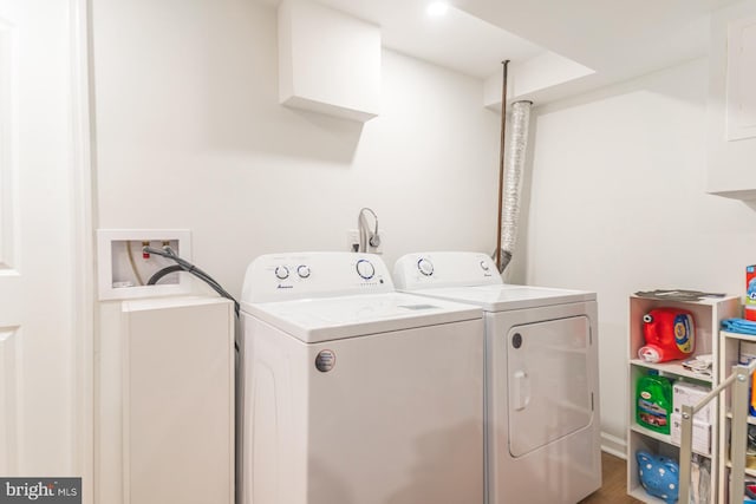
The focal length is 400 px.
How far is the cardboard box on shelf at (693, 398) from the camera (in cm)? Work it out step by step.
Edges: (698, 384), (698, 422)
Physical size ≈ 16.5 cm
Size in pixels = 422 − 384 = 38 px
Depth = focal length × physical size / size in pixels = 400 × 16.5 / 38 = 173.7 cm
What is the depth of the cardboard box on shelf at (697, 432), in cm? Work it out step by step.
Edges: (671, 413), (710, 454)
Physical size ≈ 23.5 cm
Size in pixels = √((710 − 671)² + (454 − 413)²) = 57 px
Depth = focal length × physical size / size in pixels = 400 × 23.5 / 57 = 164.9 cm
